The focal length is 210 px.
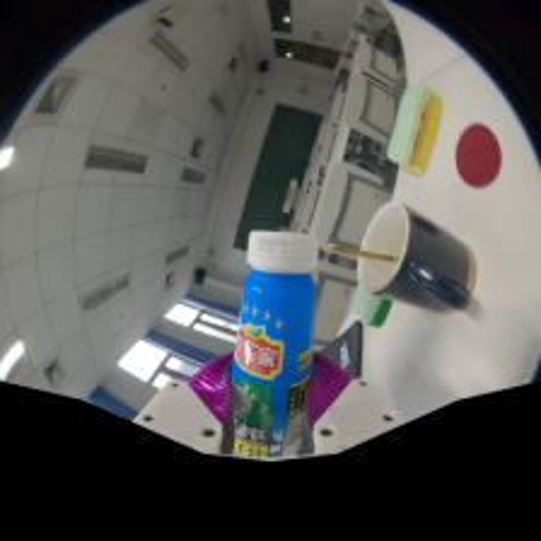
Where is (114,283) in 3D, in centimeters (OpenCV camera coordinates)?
(-245.5, 22.1, 264.3)

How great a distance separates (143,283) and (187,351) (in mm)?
1604

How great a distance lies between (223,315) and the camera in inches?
225.35

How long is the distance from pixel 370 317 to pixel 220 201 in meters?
6.632

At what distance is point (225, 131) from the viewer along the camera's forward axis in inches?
200.05

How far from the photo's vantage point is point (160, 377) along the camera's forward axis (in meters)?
3.127

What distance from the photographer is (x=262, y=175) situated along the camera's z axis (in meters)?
6.015

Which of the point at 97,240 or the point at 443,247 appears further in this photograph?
the point at 97,240

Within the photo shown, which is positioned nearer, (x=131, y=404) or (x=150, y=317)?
(x=131, y=404)

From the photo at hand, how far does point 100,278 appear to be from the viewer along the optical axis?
2.277 metres

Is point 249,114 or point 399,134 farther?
point 249,114

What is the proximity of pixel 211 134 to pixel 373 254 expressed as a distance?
5.583 metres

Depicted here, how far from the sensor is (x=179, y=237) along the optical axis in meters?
4.660

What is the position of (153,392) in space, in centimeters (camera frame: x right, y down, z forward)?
(-200.5, 209.5, 271.6)

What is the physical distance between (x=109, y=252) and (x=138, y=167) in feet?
4.390

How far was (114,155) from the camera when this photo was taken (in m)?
1.831

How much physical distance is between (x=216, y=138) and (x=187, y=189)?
177.2 cm

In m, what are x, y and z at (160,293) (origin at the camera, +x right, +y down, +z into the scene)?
(-2.517, 0.542, 4.350)

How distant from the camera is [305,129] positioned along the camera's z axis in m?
5.629

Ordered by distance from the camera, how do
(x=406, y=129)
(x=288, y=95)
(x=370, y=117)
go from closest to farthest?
(x=406, y=129) < (x=370, y=117) < (x=288, y=95)

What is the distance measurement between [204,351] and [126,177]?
3.523 meters

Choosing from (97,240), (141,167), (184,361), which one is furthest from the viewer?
(184,361)

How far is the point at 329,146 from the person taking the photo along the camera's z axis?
1982 millimetres
